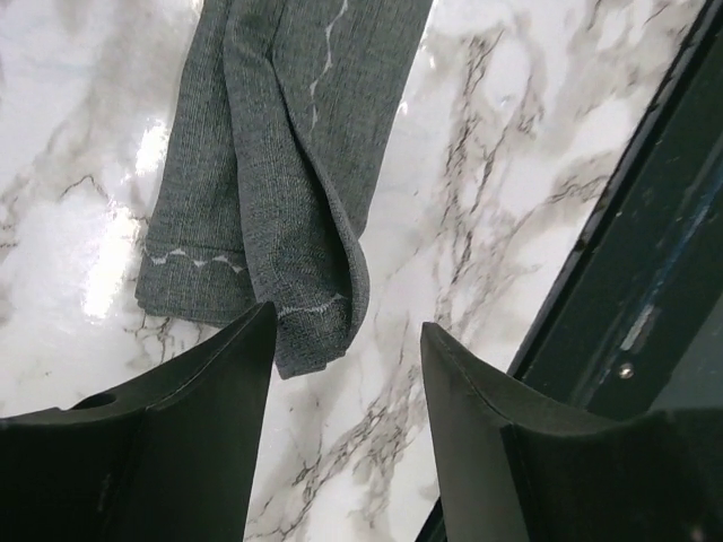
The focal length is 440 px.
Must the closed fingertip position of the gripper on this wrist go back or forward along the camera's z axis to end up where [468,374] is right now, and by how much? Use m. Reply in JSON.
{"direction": "back", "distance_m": 0.053}

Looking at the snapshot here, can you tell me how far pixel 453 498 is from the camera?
9.7cm

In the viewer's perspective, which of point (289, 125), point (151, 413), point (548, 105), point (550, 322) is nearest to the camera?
point (151, 413)

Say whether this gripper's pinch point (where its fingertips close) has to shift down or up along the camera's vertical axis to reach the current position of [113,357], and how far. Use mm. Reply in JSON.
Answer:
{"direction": "down", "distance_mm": 19}

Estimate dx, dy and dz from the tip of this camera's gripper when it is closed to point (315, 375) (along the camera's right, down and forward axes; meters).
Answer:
(-0.020, 0.036, 0.094)

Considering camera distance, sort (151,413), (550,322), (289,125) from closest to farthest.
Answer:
(151,413) < (289,125) < (550,322)

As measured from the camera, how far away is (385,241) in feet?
0.759

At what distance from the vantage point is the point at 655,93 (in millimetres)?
255

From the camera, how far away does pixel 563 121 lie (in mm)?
242

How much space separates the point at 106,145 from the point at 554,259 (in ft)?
0.794

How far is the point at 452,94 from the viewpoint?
0.218m

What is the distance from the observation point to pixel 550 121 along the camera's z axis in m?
0.239

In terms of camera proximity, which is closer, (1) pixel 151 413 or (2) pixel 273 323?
(1) pixel 151 413

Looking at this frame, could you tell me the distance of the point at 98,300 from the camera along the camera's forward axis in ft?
0.647

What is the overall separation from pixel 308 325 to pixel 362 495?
0.166 m

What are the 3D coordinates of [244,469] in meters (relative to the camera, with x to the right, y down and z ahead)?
(-0.033, 0.054, 0.122)

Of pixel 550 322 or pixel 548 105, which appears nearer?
pixel 548 105

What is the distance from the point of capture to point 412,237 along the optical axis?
235 mm

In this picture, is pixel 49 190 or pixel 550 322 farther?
pixel 550 322

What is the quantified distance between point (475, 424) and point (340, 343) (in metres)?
0.091

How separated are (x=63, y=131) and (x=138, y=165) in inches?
1.14

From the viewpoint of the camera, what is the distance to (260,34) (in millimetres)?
176

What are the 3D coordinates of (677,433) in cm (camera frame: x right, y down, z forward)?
(2.5, 1.2, 3.5)

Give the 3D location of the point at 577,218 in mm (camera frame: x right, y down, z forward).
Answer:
(128, -35, 264)

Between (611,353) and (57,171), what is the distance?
13.22 inches

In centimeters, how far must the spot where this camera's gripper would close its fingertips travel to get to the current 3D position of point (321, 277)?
2.8

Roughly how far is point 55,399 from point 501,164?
0.250m
